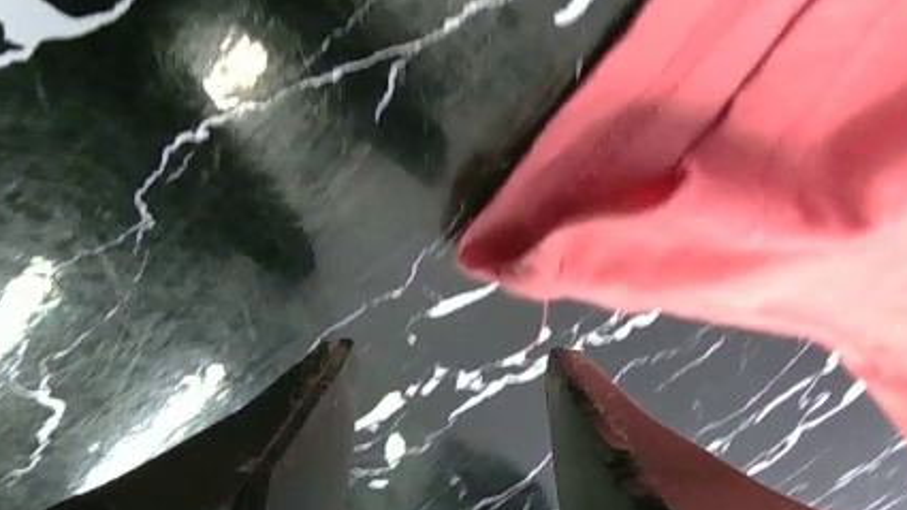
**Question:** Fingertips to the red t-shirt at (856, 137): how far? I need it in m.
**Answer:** 0.095 meters

